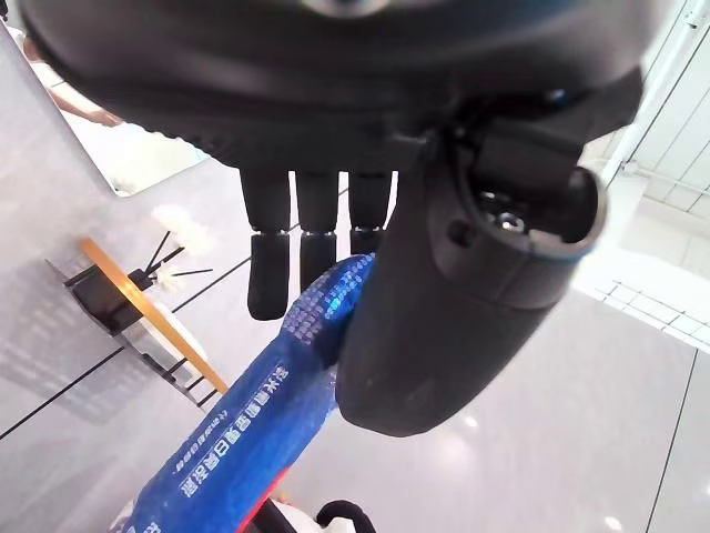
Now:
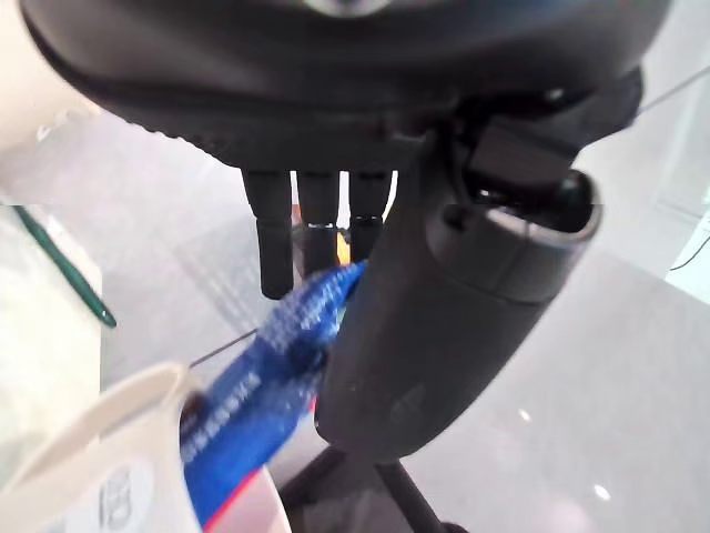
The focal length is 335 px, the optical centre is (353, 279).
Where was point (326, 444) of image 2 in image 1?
moved
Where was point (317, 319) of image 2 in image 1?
moved
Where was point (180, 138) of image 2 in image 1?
on the gripper
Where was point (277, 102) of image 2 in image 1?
on the gripper
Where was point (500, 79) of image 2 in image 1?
on the gripper
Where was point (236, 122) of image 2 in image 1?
on the gripper
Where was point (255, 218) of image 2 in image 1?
moved
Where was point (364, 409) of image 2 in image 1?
on the gripper
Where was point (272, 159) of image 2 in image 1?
on the gripper
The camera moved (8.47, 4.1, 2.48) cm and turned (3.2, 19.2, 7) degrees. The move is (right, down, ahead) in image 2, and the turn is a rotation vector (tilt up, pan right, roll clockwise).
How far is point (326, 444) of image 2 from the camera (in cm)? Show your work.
In image 1: it moved, so can't triangulate
Depth ≈ 8.0 cm
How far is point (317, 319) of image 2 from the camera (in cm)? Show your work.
In image 1: it moved, so can't triangulate
Depth ≈ 6.2 cm
